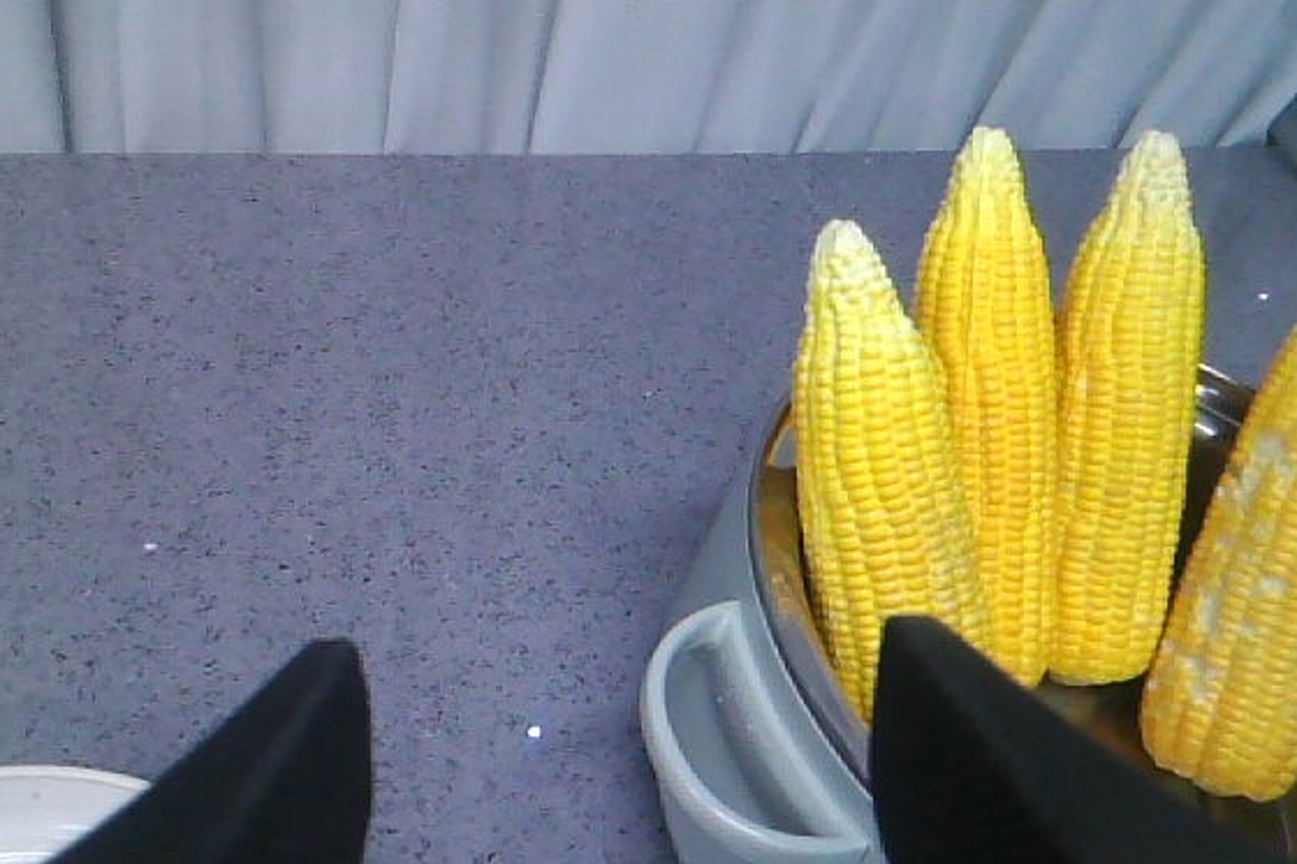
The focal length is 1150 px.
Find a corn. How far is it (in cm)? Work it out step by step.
Location: (1133, 299)
Edges: (1121, 676), (1136, 146)
Apparent size = √((1136 - 1121)² + (676 - 146)²) = 530 px
Physical size ≈ 17.1 cm
Distance from the camera = focal length · physical size / apparent size = 1150 · 17.1 / 530 = 37.1 cm
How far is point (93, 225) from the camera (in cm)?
55.1
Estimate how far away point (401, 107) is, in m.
0.623
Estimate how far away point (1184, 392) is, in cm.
36.5
